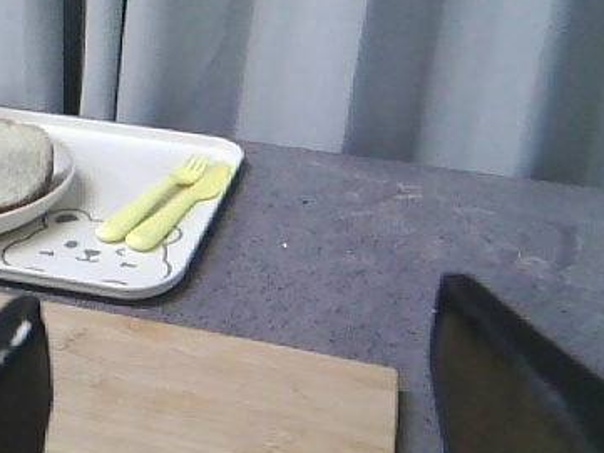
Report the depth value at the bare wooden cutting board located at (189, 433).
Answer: 38.8 cm
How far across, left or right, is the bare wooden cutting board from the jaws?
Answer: Left: 2.4 cm
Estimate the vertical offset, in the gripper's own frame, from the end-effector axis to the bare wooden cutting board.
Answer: Down: 20.3 cm
